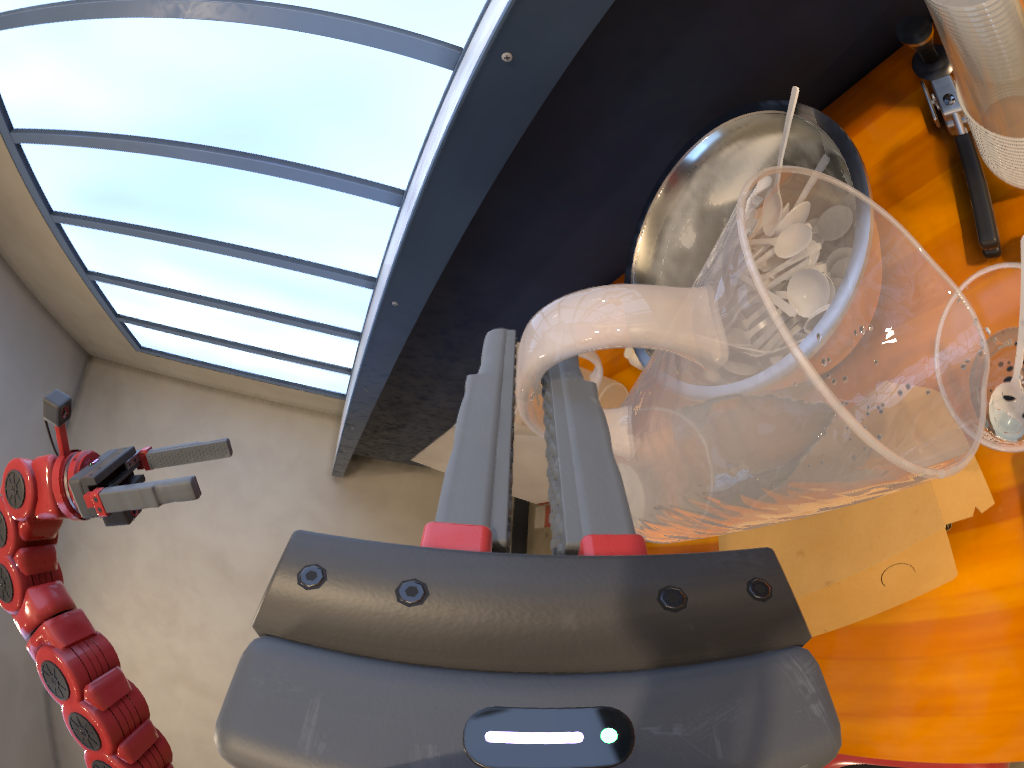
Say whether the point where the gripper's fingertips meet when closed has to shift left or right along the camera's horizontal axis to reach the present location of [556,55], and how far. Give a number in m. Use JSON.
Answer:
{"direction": "right", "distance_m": 0.022}

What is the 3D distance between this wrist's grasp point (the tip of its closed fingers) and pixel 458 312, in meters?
0.632

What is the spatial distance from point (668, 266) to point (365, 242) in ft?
2.342

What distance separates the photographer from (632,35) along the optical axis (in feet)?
0.968

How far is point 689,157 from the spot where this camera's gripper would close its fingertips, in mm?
315

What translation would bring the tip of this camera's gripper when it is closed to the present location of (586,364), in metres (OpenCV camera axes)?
(0.111, -0.018, 0.511)

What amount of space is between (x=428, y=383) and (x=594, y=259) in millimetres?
627

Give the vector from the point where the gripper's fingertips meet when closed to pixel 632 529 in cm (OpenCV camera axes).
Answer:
(1.7, 4.1, -8.8)

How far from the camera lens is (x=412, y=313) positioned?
545 millimetres

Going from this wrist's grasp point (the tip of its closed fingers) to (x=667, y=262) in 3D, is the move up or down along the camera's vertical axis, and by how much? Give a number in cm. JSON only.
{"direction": "up", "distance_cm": 11.0}

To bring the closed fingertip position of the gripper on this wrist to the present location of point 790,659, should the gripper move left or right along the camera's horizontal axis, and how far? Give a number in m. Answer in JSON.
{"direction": "right", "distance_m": 0.032}

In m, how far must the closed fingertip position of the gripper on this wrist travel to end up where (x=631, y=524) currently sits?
0.097

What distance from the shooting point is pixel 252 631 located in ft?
5.104

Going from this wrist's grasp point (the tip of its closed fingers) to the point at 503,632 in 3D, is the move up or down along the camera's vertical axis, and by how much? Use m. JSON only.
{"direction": "down", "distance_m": 0.045}

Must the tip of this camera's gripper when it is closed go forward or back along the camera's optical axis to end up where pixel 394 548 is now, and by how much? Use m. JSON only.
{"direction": "back", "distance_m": 0.107}

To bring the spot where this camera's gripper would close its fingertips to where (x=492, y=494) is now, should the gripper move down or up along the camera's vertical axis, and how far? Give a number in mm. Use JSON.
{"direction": "down", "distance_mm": 35}

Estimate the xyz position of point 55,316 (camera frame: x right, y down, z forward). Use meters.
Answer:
(-2.029, -0.300, 1.153)

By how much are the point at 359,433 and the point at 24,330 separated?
5.331 feet

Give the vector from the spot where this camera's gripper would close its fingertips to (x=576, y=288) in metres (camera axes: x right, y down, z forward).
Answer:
(0.098, -0.141, 0.520)

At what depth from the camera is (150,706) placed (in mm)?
1151
